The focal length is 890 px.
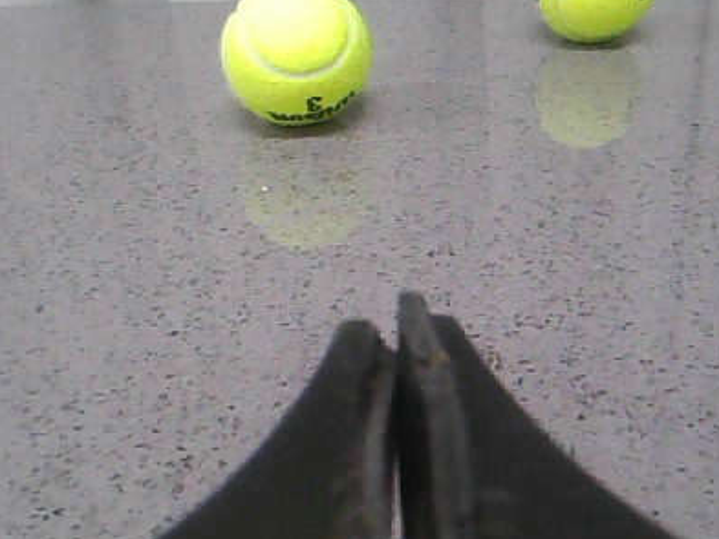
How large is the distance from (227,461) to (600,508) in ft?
0.552

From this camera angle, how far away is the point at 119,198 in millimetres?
375

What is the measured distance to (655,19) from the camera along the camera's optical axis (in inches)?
22.10

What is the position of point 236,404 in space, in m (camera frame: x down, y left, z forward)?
(0.037, 0.033, 0.253)

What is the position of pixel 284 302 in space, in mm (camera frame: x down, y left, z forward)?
(11, 24, 296)

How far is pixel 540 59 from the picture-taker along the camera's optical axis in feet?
1.641

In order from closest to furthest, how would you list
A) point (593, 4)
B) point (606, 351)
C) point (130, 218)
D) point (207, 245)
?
1. point (606, 351)
2. point (207, 245)
3. point (130, 218)
4. point (593, 4)

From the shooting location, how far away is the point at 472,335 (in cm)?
27.2

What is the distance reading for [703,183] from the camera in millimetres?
351

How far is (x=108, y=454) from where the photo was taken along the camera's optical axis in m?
0.240

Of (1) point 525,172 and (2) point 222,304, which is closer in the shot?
(2) point 222,304

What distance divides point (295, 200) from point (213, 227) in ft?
0.120

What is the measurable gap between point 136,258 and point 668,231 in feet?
0.629

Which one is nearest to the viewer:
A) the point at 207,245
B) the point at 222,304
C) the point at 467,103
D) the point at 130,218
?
the point at 222,304

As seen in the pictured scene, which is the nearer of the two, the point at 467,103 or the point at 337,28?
the point at 337,28

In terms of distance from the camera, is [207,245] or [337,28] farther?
[337,28]

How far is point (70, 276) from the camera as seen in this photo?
12.66 inches

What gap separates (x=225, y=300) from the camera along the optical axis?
300 millimetres

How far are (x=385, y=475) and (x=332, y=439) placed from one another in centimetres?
1.1

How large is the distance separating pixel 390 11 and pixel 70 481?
0.457m

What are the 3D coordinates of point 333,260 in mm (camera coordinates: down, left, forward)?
(-3, 9, 317)

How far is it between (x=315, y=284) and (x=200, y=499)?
0.327 ft

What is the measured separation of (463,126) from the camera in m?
0.420
